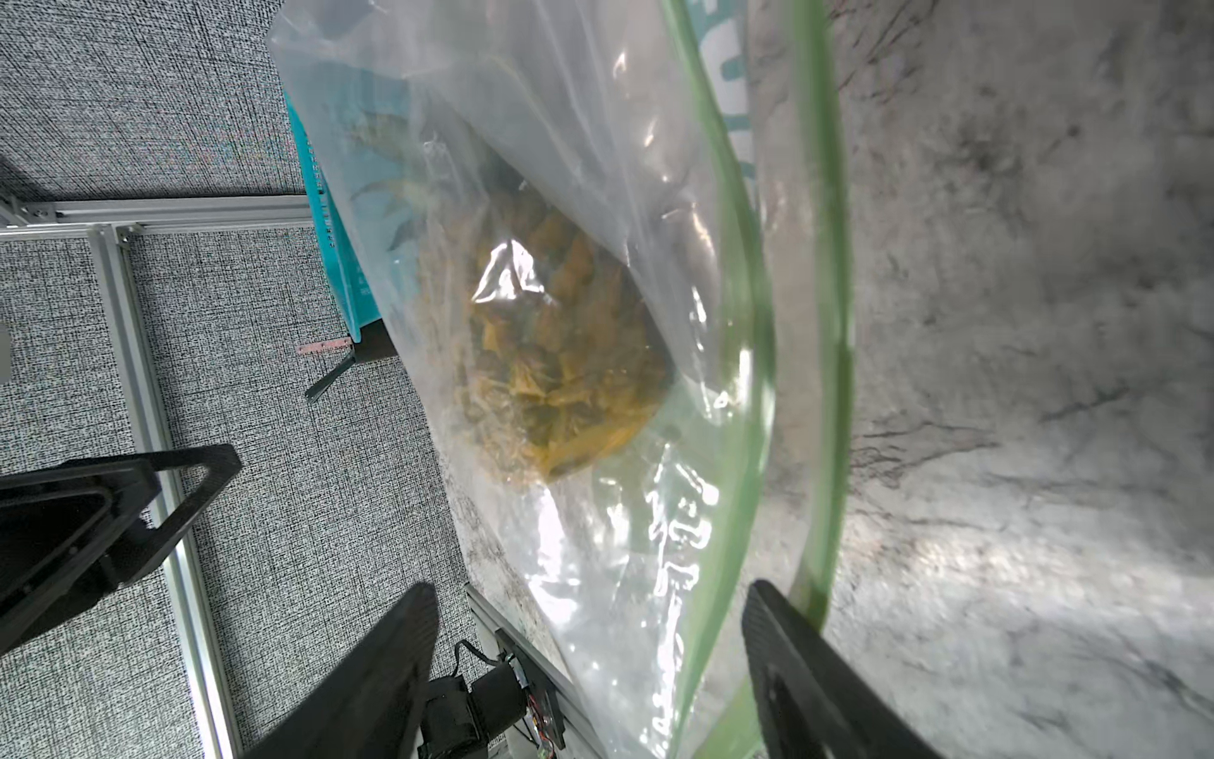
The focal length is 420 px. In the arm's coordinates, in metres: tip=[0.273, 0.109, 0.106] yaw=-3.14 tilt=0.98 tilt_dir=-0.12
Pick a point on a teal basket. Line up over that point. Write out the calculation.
Teal basket: at (360, 312)
Going straight down, the gripper lands at: (831, 467)
Gap right in the picture: about -0.426 m
Gap up in the picture: about -0.022 m (measured parallel to the ground, though from here the point appears above the landing spot)
Picture right, in the arm's axes = (cos(yaw), sin(yaw)) = (cos(-3.14), sin(-3.14)) = (-1.000, -0.002)
Picture up, in the arm's axes = (-sin(yaw), cos(yaw)) = (0.002, -1.000)
Move = gap right * picture right + gap up * picture up = -0.426 * (-1.000, -0.002) + (-0.022) * (0.002, -1.000) = (0.426, 0.023) m
Goal = tip + move = (0.273, 0.109) + (0.426, 0.023) = (0.699, 0.132) m
Distance to move = sqrt(0.426^2 + 0.023^2) = 0.427 m
Already lined up (within 0.02 m)? 0.427 >= 0.02, so no
